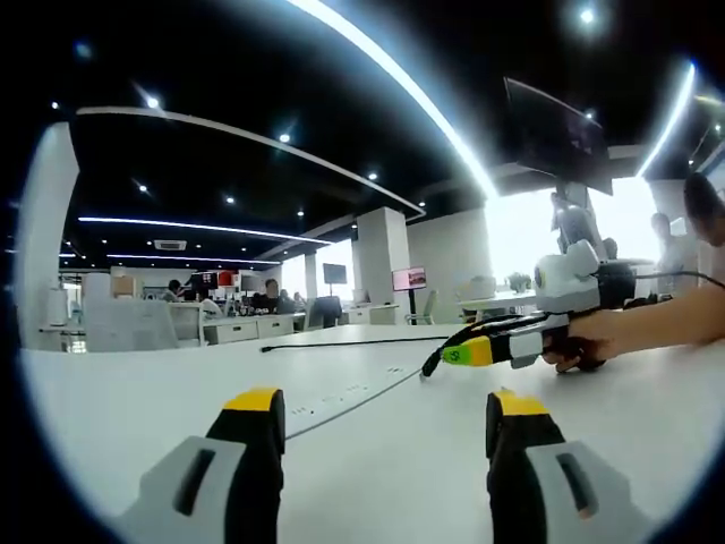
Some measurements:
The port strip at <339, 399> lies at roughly 10.0 inches from the camera.
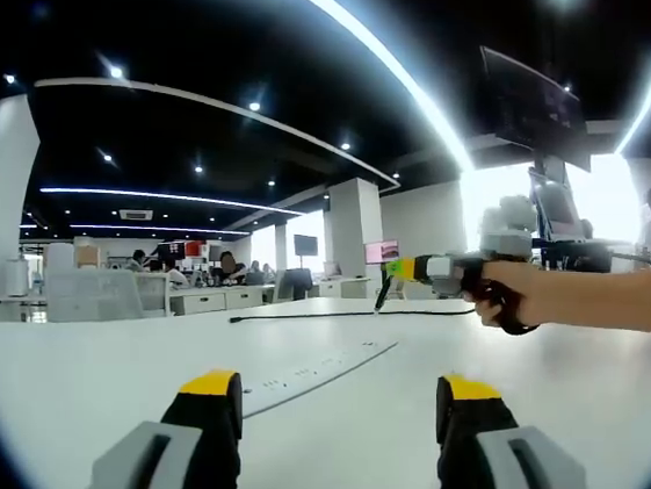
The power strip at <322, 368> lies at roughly 10.3 inches from the camera.
